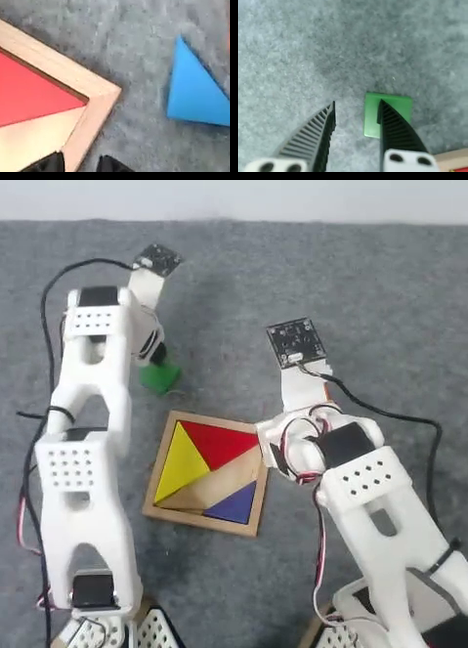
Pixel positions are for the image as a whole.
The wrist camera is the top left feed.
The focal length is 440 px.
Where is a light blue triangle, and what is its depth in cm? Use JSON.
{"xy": [199, 94], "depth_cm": 18.4}
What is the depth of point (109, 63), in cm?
19.5
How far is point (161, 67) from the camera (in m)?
0.194
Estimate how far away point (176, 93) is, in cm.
18.5
